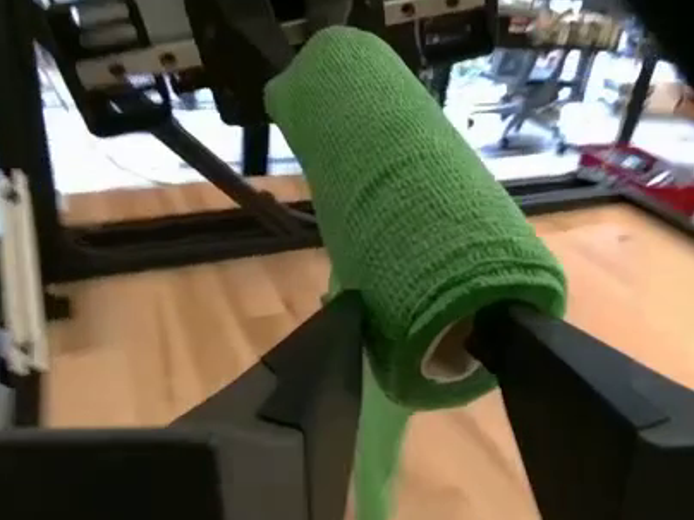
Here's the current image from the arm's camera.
[request] Compute the up-down displacement of the green roll from the gripper's pointing axis in the gripper frame.
[reply] up by 1.4 cm
